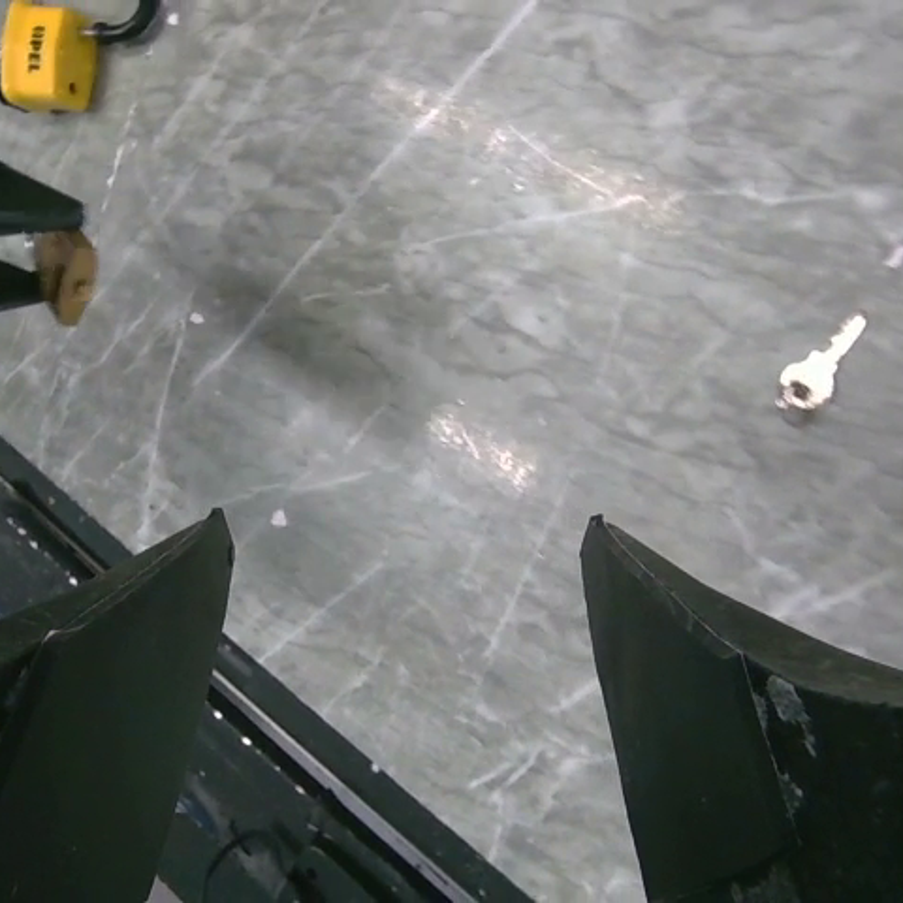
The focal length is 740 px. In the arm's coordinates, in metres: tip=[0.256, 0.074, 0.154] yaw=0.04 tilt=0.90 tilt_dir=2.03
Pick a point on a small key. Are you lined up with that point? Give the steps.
Small key: at (806, 380)
Spot straight below the gripper: (599, 471)
Offset right in the picture ≈ 0.068 m
Offset up in the picture ≈ 0.033 m
Picture right, in the arm's axes = (cos(yaw), sin(yaw)) = (cos(0.04), sin(0.04)) = (0.999, 0.040)
Picture up, in the arm's axes = (-sin(yaw), cos(yaw)) = (-0.040, 0.999)
Move = offset right × picture right + offset up × picture up = 0.068 × (0.999, 0.040) + 0.033 × (-0.040, 0.999) = (0.067, 0.036) m
New position = tip + move = (0.256, 0.074) + (0.067, 0.036) = (0.323, 0.110) m
Distance to move = √(0.067² + 0.036²) = 0.076 m
Lined up (within 0.02 m)? 0.076 ≥ 0.02, so no
